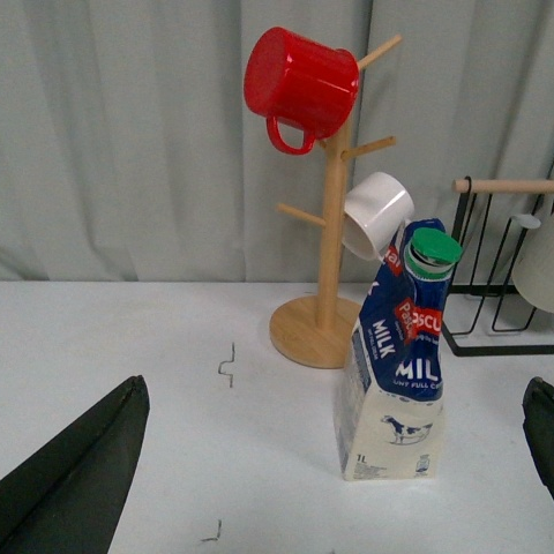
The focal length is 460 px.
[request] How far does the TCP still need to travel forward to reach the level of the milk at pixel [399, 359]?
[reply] around 15.4 cm
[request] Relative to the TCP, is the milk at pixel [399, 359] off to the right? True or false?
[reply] true
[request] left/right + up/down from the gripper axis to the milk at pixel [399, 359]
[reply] right by 6.5 cm, then down by 12.0 cm
